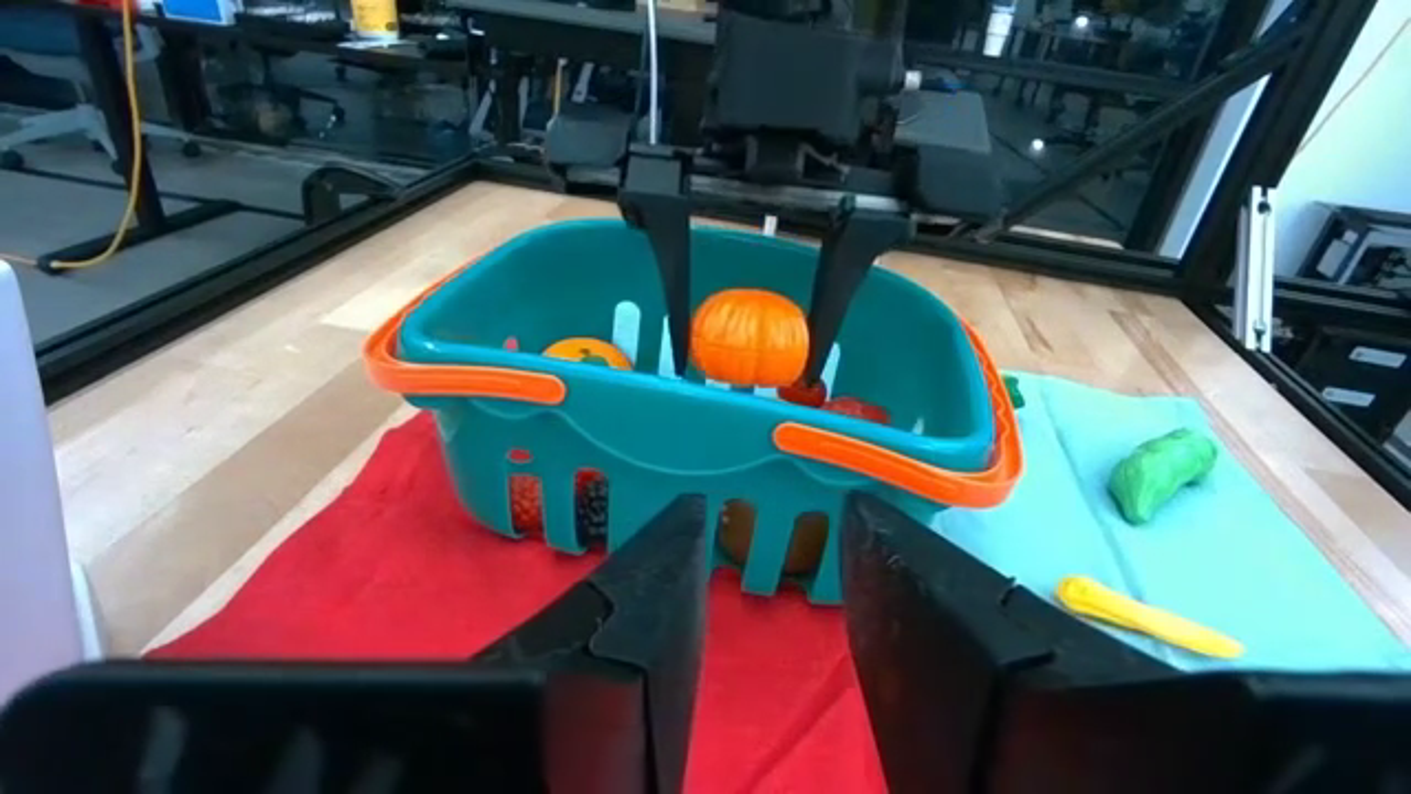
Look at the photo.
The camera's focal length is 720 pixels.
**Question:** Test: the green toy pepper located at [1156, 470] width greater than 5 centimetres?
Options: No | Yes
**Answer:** No

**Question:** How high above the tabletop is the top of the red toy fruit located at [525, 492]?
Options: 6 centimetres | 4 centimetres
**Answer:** 4 centimetres

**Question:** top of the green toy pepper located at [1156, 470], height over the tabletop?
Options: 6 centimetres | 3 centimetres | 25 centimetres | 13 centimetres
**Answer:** 3 centimetres

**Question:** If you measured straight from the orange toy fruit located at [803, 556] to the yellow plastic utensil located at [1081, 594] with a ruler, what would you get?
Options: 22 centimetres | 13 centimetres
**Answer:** 13 centimetres

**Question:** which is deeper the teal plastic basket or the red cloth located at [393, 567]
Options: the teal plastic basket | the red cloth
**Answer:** the red cloth

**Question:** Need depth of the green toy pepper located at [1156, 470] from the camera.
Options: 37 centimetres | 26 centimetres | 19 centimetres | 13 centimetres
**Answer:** 37 centimetres

